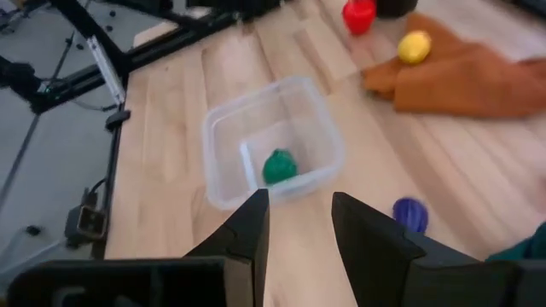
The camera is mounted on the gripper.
What's the distance from the claw tips to the dark green cloth at pixel [530, 250]? In mm, please.
Answer:
~249 mm
What's the distance from the claw tips to the orange cloth at pixel [465, 82]? In mm, please.
Answer:
~350 mm
